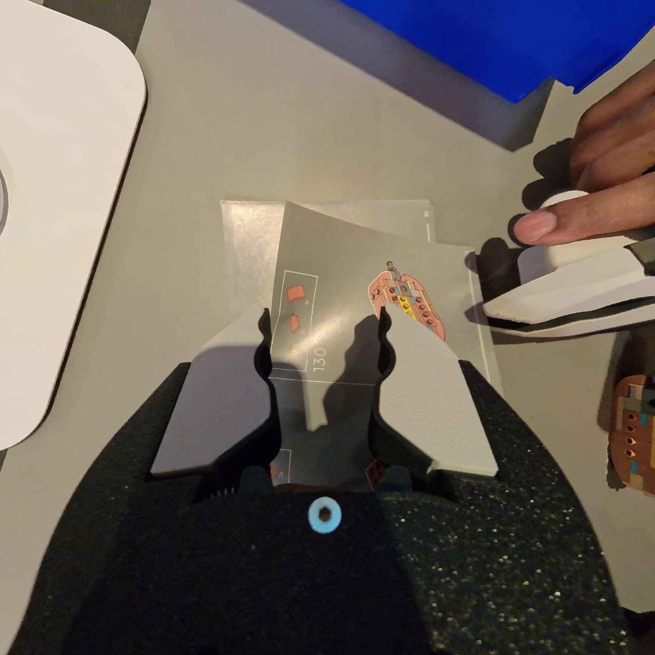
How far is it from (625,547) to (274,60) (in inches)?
15.81

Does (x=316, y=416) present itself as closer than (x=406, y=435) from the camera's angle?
No

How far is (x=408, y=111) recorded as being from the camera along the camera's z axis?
17.4cm

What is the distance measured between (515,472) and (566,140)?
242mm

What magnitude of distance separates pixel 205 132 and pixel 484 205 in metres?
0.178

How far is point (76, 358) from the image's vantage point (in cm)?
14.7

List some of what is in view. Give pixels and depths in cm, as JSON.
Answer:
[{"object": "grey table", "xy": [283, 124], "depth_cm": 16.3}, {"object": "blue bin", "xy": [496, 42], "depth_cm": 15.8}, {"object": "partly built brown lego model", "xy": [634, 439], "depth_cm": 18.2}, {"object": "white rounded board", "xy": [53, 212], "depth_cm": 14.2}, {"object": "grey instruction booklet", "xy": [354, 255], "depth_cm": 16.6}]

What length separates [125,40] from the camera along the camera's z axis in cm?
15.0

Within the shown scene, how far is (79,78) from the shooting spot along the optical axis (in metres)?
0.144

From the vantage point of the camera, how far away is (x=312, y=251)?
0.533ft

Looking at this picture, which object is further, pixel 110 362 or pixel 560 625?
pixel 110 362

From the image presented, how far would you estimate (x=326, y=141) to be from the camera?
16.7 centimetres

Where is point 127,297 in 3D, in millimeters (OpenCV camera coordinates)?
(-109, -16, 151)

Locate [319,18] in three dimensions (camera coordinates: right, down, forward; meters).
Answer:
(-0.005, -0.187, 0.166)

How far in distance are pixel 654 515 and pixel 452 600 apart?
0.290 metres

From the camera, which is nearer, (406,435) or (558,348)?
(406,435)

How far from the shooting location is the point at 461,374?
0.281ft

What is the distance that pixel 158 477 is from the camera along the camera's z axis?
0.060 m
